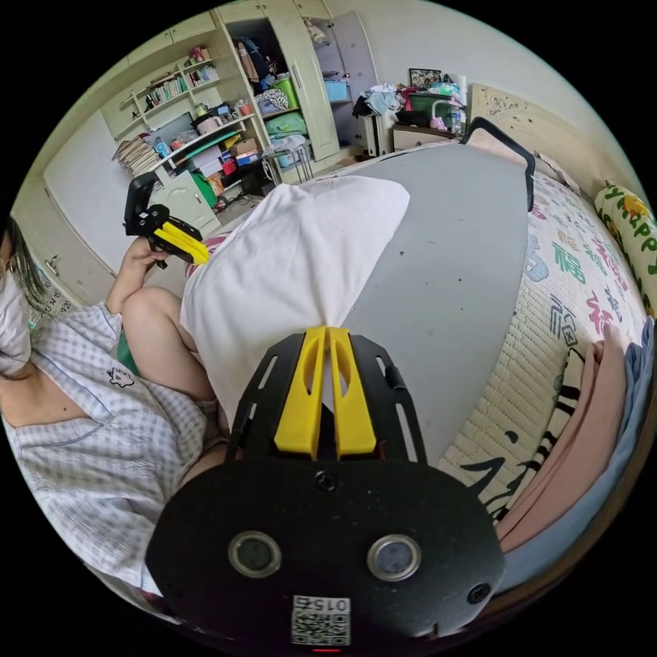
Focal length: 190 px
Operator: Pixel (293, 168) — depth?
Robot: approx. 164.9cm
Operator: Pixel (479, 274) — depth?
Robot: approx. 19.2cm
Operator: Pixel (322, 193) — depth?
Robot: approx. 23.2cm
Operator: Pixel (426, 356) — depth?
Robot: approx. 16.6cm
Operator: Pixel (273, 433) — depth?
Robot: approx. 6.3cm
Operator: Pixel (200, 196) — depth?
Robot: approx. 131.1cm
